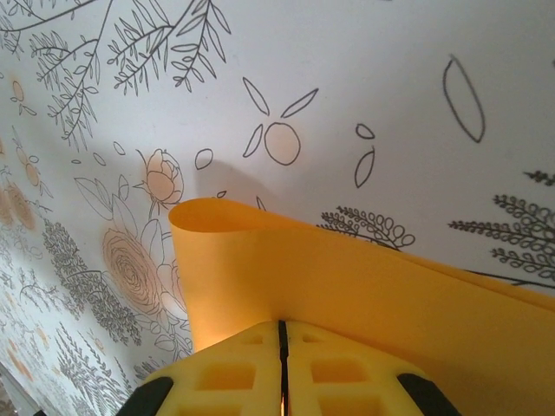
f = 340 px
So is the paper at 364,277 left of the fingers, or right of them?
right
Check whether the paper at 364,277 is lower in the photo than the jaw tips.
no
